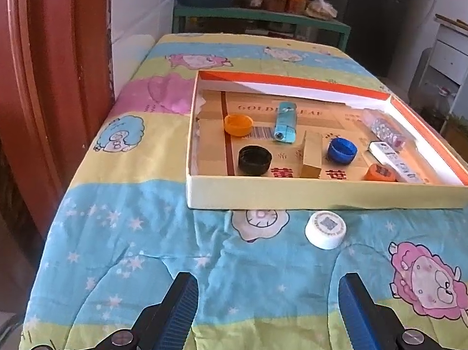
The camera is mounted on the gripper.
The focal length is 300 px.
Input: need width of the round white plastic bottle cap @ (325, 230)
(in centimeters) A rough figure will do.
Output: 3cm.
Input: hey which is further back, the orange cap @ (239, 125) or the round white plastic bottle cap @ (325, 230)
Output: The orange cap.
